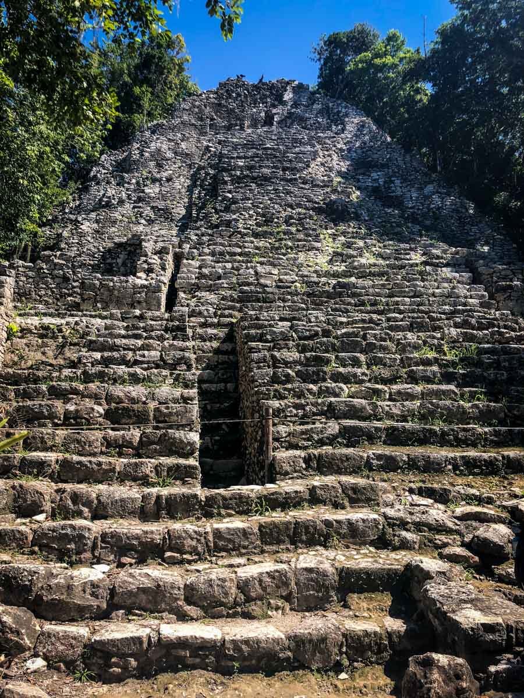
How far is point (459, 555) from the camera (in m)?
3.31
